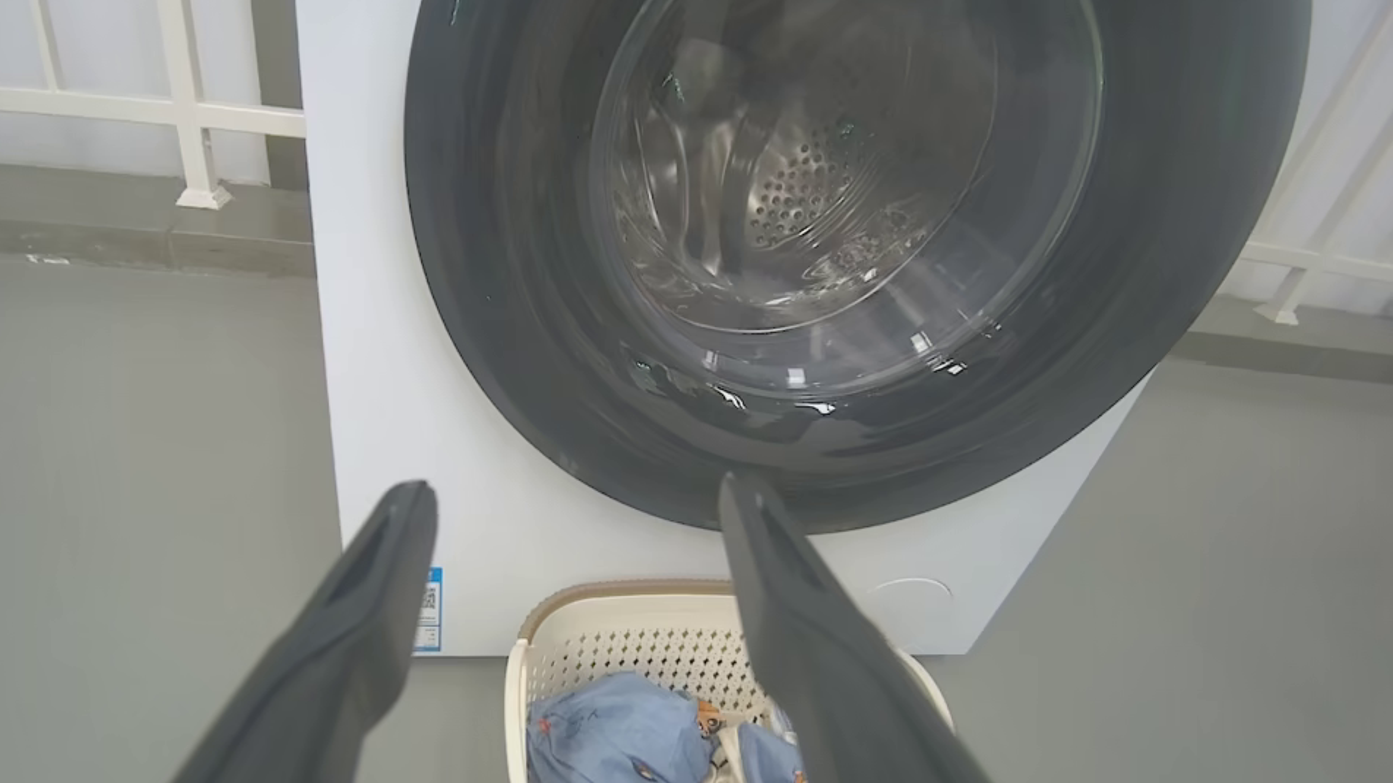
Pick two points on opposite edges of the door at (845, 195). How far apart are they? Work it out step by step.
Actual size: about 46.9 cm
Opposite edges: (408, 195), (1266, 195)
Apparent size = 1266 - 408 = 858 px
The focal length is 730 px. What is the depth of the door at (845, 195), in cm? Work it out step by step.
Distance from the camera = focal length * actual size / apparent size = 730 * 46.9 / 858 = 39.9 cm
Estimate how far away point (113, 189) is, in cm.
119.5
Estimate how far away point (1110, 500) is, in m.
0.990
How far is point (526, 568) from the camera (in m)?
0.562
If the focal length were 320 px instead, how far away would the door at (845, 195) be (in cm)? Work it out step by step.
Distance from the camera = focal length * actual size / apparent size = 320 * 46.9 / 858 = 17.5 cm
